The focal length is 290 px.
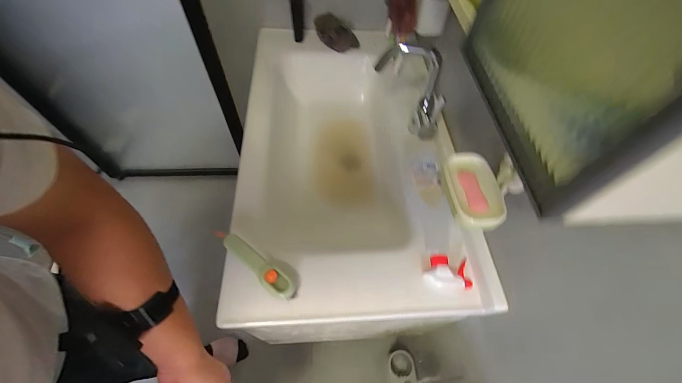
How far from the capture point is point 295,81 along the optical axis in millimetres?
1005

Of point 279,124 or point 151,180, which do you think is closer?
point 279,124

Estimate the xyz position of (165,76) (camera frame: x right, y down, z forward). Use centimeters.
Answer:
(-71.2, -47.0, 118.2)

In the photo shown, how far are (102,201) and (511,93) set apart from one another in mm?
516

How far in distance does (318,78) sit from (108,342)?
0.857m

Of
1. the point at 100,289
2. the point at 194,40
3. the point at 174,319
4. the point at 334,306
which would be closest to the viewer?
the point at 100,289

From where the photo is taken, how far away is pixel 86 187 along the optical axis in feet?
1.140

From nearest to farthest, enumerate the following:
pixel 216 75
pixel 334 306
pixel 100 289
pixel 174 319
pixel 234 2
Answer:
pixel 100 289
pixel 174 319
pixel 334 306
pixel 234 2
pixel 216 75

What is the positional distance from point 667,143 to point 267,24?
1.020m

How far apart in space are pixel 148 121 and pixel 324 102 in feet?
3.088

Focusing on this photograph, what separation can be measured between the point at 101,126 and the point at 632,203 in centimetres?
182.4

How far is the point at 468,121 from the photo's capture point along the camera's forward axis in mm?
678

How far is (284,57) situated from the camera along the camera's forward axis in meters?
1.002

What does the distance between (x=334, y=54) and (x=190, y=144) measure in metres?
0.948

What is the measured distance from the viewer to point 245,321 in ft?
1.664

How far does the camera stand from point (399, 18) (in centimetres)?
80.1

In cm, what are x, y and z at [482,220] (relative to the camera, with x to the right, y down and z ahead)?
(23.1, 4.6, 47.2)

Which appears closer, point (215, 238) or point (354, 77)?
point (354, 77)

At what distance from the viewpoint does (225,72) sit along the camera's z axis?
3.717ft

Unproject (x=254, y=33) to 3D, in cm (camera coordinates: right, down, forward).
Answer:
(-27.9, -51.4, 94.2)

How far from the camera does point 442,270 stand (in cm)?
53.4

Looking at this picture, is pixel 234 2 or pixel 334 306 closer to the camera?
pixel 334 306

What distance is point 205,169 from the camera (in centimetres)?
162.8
